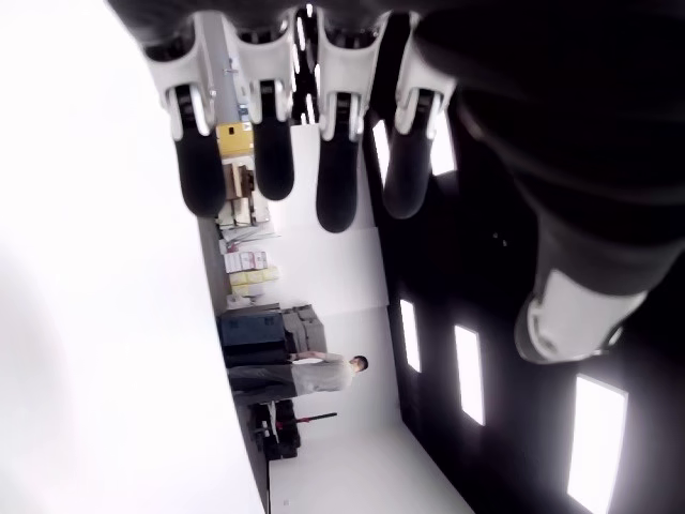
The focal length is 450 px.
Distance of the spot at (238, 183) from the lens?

Roughly 745.8 centimetres.

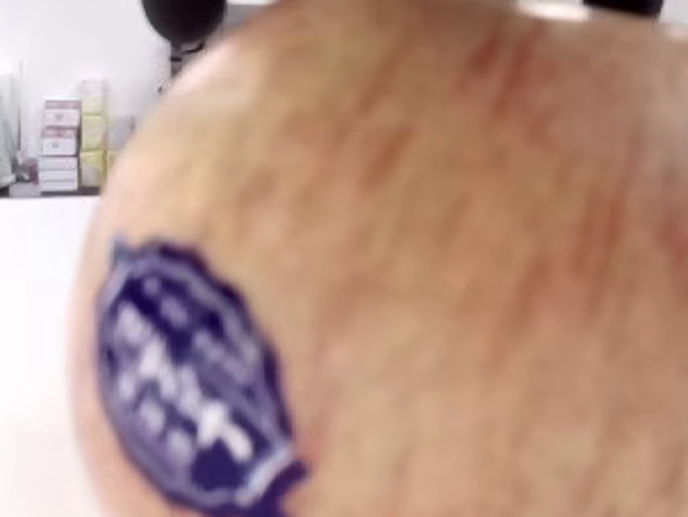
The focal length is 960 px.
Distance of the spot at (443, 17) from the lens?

Roughly 7.6 centimetres.

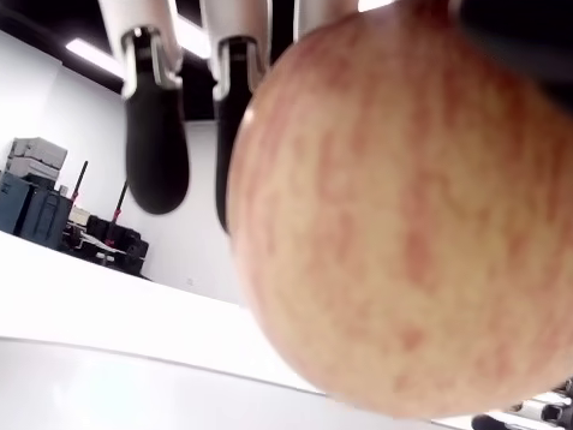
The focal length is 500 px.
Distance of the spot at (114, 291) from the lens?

Roughly 56.5 centimetres.

